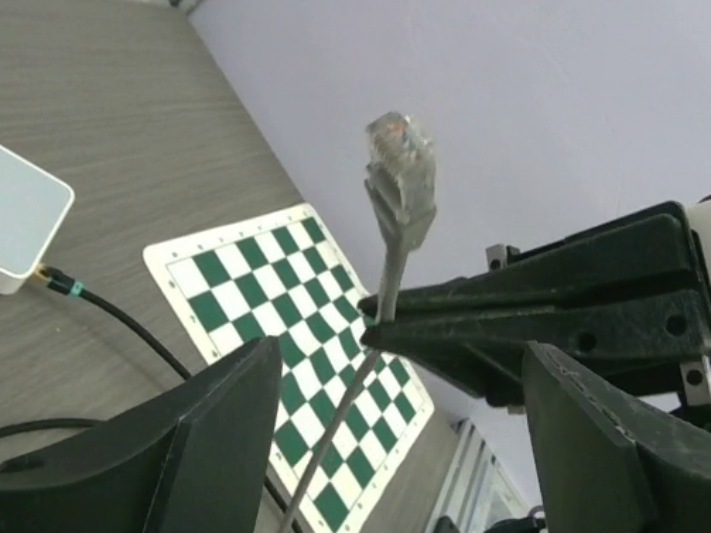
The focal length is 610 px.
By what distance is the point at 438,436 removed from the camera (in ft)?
2.71

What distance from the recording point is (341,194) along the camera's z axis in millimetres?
871

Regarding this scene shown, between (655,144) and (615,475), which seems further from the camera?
(655,144)

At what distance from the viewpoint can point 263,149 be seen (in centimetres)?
83.8

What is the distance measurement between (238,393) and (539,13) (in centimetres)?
73.4

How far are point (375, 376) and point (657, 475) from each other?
0.71 metres

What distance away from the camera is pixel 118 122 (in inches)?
24.90

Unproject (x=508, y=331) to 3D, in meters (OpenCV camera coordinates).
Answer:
(0.057, 0.024, 0.221)

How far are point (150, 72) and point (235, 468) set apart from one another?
69.0 centimetres

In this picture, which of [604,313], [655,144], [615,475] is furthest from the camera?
[655,144]

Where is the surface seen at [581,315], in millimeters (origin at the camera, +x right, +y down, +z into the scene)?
(84, 18, 219)

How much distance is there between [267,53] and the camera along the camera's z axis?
850 mm

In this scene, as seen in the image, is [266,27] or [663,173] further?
[266,27]

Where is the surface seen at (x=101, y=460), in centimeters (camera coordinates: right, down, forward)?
(-3.0, 2.3, 7.6)

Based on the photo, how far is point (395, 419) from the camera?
0.76m

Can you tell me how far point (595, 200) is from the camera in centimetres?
76.3

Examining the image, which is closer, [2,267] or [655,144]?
[2,267]

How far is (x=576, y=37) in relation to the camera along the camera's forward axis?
718 mm

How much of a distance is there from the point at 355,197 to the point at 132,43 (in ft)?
1.09

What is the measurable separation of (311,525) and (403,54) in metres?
0.57

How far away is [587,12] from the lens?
0.71 m

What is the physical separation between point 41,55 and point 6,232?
0.23 metres

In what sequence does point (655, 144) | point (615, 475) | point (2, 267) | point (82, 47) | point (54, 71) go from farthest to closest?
point (655, 144) → point (82, 47) → point (54, 71) → point (2, 267) → point (615, 475)
